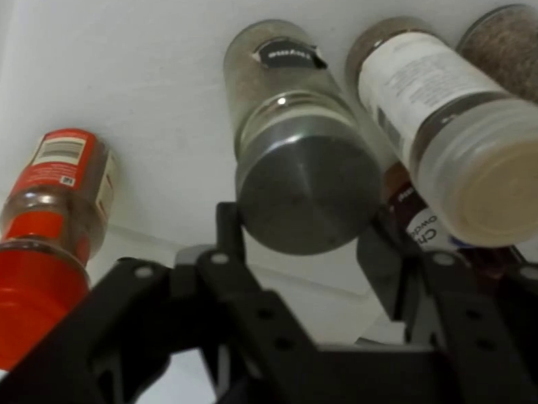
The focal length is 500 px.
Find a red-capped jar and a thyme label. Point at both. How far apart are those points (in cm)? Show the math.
Red-capped jar: at (40, 237), depth: about 18.4 cm
Thyme label: at (290, 55), depth: about 18.7 cm
Offset across the image: about 11.4 cm
Depth offset = 18.7 - 18.4 = 0.3 cm
Total distance = sqrt(offset across the image^2 + depth offset^2) = sqrt(11.4^2 + 0.3^2) = 11.4 cm
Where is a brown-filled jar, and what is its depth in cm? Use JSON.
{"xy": [531, 59], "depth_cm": 19.1}
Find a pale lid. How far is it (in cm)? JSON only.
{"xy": [519, 181], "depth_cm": 14.7}
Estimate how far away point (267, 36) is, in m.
0.20
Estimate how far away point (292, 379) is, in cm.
7.7
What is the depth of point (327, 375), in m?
0.08
